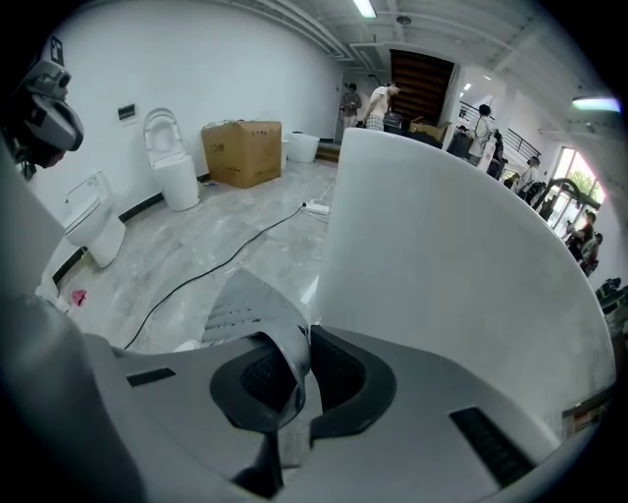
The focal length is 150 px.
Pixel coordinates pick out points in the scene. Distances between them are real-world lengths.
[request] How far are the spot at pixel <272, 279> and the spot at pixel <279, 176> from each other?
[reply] ~1.53 metres
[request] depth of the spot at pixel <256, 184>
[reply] ~1.50 metres
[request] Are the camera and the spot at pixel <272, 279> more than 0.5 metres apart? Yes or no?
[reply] yes
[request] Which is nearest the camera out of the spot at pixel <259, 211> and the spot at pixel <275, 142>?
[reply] the spot at pixel <259, 211>
